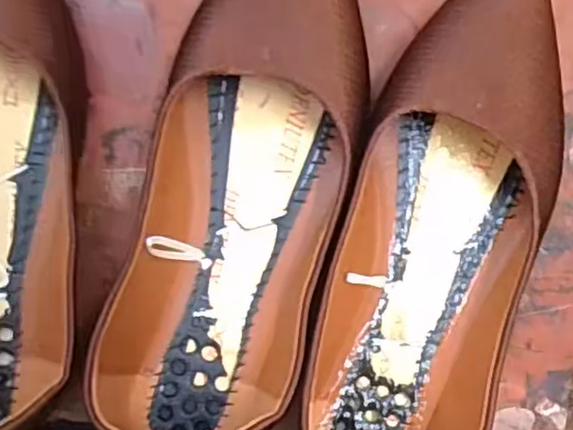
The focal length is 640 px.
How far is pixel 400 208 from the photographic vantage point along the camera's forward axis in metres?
0.30

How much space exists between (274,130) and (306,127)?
1.5 centimetres

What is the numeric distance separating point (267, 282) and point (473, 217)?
102 mm

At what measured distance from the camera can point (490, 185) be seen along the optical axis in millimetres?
300

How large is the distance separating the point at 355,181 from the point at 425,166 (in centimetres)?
4.5

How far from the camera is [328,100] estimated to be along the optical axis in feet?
0.90

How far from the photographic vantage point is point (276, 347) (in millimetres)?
289

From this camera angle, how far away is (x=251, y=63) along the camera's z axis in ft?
0.90

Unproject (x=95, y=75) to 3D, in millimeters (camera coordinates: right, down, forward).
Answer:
(-87, -62, 306)

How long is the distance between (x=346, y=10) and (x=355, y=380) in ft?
0.54

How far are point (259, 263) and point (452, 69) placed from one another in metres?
0.12

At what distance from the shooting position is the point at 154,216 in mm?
279

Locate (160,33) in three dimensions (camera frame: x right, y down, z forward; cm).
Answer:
(-5.7, -8.2, 30.8)

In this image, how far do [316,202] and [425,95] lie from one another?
0.220 feet

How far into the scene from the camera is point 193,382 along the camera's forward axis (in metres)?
0.30

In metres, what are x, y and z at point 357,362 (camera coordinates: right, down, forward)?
(0.034, 0.071, 0.295)

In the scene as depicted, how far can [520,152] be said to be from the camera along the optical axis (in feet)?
0.88

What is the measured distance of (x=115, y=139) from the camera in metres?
0.31
